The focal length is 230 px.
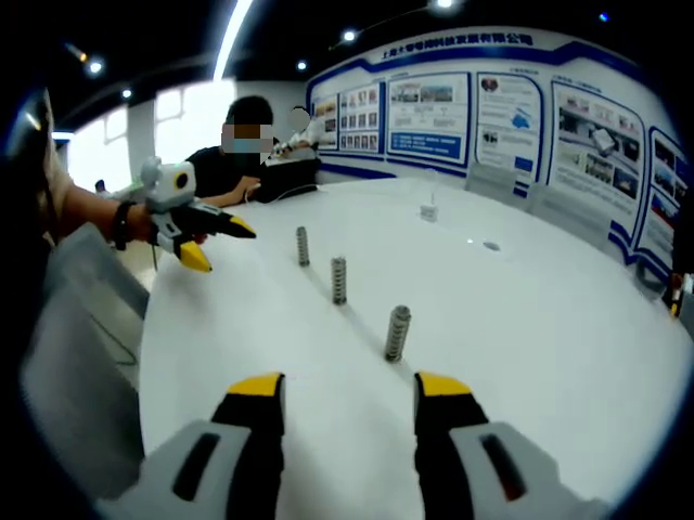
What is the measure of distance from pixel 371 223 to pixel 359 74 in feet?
11.370

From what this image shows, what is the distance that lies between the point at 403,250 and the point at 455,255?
0.094 metres

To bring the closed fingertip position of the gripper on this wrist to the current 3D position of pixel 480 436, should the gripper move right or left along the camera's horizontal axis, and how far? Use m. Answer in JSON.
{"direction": "right", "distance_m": 0.038}

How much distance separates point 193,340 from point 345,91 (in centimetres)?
396.8

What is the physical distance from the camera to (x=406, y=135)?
2365 mm

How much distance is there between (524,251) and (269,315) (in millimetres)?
504

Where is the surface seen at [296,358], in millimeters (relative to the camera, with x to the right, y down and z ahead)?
(-49, 81, 191)

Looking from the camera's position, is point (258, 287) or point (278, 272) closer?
point (258, 287)

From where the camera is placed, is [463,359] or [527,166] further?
[527,166]

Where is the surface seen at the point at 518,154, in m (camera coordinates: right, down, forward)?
(1.468, -0.996, 1.399)

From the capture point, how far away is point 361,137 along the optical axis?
298.5cm

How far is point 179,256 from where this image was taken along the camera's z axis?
201mm

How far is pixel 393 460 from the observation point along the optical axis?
11.1 cm

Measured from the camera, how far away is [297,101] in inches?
148.96

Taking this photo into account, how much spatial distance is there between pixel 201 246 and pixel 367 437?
444 millimetres

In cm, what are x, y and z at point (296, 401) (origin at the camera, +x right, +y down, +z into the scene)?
(-4.2, 10.4, 15.3)

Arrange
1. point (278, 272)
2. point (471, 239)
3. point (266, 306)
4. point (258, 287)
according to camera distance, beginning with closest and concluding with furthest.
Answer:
point (266, 306) → point (258, 287) → point (278, 272) → point (471, 239)

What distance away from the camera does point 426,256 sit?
36.2cm

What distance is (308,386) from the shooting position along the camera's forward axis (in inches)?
6.54

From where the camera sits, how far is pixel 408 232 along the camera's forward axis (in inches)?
17.70

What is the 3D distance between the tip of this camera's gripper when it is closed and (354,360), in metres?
0.068

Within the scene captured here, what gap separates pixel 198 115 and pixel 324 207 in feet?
14.592

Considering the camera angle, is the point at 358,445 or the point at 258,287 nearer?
the point at 358,445

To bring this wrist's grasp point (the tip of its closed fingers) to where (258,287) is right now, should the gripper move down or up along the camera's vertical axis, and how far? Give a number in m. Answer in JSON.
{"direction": "up", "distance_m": 0.037}

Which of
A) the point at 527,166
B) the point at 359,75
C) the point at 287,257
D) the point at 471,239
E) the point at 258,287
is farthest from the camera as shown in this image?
the point at 359,75

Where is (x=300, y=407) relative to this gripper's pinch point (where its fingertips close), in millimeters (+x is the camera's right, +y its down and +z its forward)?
(-42, 45, 22)

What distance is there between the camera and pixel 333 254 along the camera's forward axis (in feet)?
1.188
